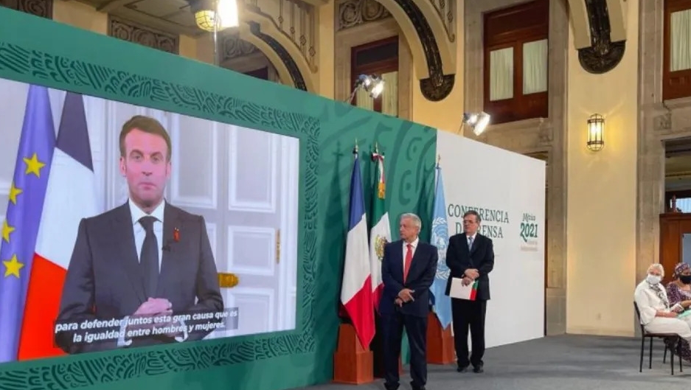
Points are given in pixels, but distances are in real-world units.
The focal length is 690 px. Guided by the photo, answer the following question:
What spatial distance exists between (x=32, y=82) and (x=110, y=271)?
3.99 feet

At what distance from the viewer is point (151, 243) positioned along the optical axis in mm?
4529

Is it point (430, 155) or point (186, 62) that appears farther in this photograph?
point (430, 155)

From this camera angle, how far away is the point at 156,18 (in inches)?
499

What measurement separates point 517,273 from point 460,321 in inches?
93.1

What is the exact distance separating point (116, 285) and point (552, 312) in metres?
7.52

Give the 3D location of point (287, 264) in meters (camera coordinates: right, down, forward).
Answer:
(-0.46, 0.55, 5.48)

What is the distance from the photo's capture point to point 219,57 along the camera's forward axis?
1433 cm

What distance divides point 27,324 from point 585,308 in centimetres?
821

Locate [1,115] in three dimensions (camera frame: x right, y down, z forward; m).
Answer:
(-1.90, -0.44, 3.82)

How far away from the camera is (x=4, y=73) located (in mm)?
3817

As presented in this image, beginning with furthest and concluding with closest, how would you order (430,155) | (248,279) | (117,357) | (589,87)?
(589,87) → (430,155) → (248,279) → (117,357)

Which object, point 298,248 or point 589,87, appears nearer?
point 298,248

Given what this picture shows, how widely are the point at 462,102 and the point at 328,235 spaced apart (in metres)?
6.29

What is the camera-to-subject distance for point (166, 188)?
4.62m

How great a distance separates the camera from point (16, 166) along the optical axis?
387 centimetres

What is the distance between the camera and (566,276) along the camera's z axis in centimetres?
1026

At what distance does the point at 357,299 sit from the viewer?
579 centimetres

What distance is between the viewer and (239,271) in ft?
16.8

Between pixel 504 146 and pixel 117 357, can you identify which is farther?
pixel 504 146

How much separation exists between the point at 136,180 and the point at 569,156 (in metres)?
7.50

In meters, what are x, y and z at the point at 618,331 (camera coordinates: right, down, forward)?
(3.86, 1.93, 9.73)

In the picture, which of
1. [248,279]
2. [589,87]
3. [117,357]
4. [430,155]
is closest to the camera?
[117,357]
